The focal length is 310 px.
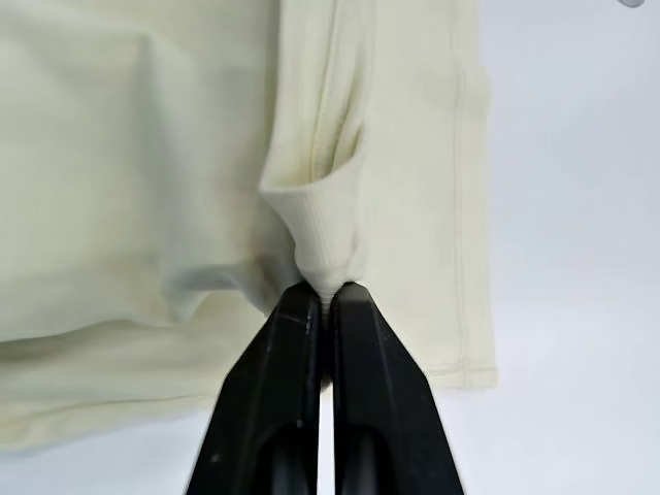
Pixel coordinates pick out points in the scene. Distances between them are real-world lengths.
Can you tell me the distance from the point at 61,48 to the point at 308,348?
0.13m

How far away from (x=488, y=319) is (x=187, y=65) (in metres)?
0.18

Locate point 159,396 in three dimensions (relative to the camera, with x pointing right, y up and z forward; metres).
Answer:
(-0.059, -0.046, 0.109)

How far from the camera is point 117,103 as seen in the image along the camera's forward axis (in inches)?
4.25

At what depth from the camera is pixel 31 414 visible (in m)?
0.10

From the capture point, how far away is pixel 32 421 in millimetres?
102

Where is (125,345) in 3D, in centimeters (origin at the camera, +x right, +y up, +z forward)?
(-6.9, -2.7, 10.6)

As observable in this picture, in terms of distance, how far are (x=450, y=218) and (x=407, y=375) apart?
12.6 centimetres

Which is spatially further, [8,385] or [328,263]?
[8,385]

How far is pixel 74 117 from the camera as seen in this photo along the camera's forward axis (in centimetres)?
10.6

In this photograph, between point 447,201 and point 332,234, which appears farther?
point 447,201

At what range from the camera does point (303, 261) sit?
7.6 cm

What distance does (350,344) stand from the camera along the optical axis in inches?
2.55

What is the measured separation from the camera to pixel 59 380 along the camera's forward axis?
10.2cm

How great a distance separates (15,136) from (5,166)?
0.035ft

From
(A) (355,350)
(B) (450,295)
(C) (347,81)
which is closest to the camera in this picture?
(A) (355,350)

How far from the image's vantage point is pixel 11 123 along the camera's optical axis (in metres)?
0.10

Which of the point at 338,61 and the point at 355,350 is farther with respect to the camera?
the point at 338,61

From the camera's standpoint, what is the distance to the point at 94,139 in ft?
0.35

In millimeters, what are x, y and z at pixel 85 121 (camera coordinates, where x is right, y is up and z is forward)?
(-83, 49, 106)

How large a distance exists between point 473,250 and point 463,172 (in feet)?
0.14

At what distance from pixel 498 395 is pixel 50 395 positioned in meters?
0.19

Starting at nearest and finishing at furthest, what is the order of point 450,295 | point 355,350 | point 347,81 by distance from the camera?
point 355,350 → point 347,81 → point 450,295
